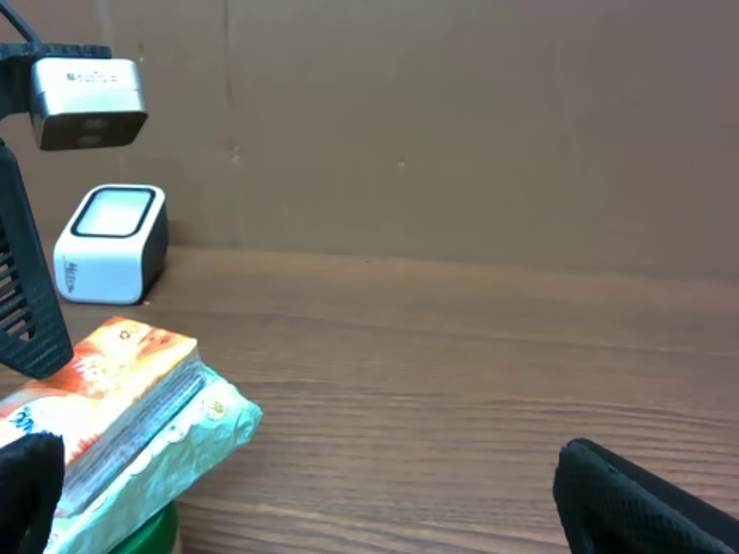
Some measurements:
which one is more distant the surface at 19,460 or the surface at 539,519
The surface at 539,519.

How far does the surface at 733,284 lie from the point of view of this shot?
62.5 centimeters.

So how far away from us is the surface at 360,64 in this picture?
54.1 centimeters.

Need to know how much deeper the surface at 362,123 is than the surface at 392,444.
21.4 centimeters.

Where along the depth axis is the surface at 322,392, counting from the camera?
39.5 centimeters.

